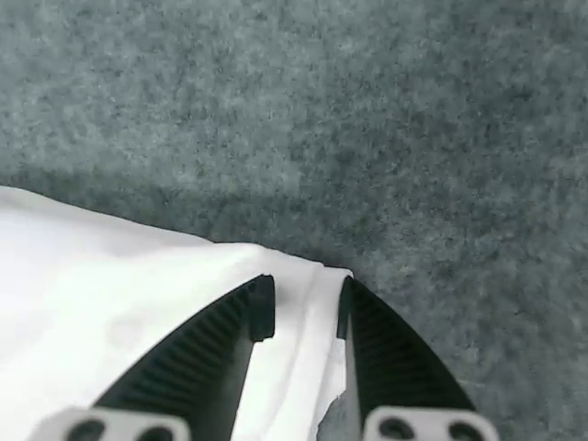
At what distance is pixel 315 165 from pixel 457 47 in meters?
0.06

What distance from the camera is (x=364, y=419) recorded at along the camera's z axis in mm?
77

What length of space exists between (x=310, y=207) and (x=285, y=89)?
0.144 ft

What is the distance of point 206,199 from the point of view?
0.518ft

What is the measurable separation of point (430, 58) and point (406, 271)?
7.9cm

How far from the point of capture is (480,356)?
0.550ft

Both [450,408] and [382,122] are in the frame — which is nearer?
[450,408]

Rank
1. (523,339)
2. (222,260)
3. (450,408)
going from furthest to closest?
(523,339)
(222,260)
(450,408)

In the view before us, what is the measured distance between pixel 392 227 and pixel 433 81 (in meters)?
0.05

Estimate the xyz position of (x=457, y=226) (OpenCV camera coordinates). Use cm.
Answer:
(5.9, 0.2, 15.7)

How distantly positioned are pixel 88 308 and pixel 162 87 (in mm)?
83

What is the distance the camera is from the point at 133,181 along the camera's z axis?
157mm

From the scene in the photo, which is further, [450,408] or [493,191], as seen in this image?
[493,191]

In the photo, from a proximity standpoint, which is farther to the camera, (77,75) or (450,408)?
(77,75)

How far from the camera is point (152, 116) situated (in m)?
0.15

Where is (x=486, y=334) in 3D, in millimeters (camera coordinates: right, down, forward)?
(73, 45, 166)

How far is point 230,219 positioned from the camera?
0.522ft

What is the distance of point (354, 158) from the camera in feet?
0.50

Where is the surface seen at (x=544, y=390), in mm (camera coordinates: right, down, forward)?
(99, 70, 170)

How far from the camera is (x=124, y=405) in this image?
0.08 metres

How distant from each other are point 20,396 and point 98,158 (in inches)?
3.69

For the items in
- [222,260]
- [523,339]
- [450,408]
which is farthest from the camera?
[523,339]

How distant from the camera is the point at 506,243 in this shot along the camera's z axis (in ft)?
0.52
